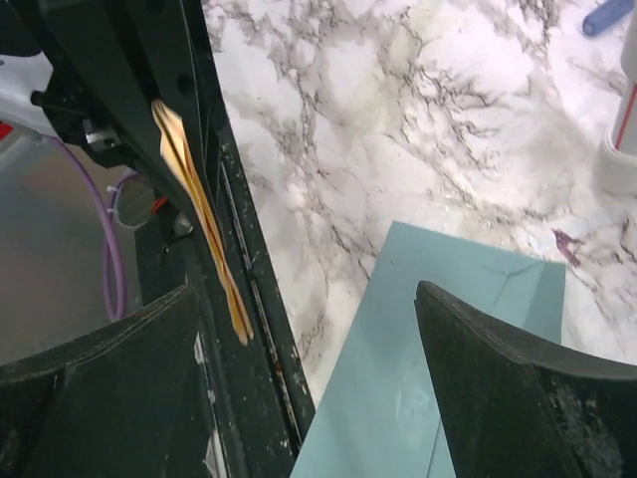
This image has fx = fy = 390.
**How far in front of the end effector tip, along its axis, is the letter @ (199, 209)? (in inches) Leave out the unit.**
2.0

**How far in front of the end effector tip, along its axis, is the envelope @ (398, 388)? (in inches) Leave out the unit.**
0.6

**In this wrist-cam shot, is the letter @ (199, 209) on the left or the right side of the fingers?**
left

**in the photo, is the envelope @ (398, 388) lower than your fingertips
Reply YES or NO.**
YES

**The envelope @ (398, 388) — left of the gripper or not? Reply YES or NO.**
NO

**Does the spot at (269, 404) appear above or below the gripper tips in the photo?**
below

